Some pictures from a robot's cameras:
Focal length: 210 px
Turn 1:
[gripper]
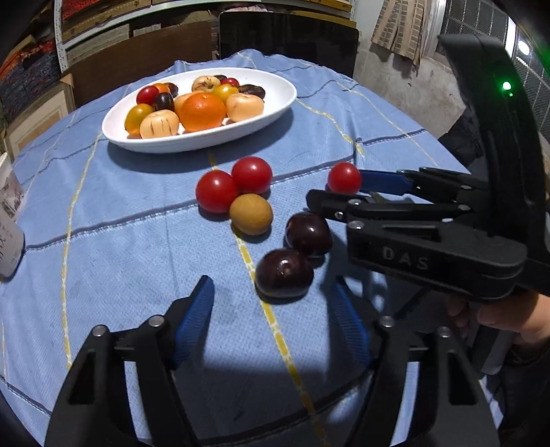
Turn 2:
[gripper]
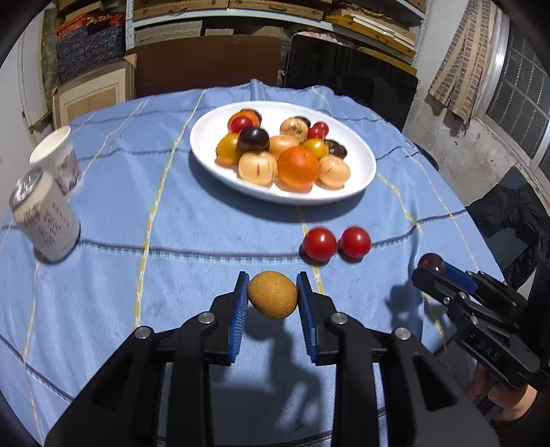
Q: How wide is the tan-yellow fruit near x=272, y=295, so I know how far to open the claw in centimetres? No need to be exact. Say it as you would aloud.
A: Three centimetres.
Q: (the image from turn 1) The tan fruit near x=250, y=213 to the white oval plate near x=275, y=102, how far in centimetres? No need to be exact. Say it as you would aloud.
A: Twenty centimetres.
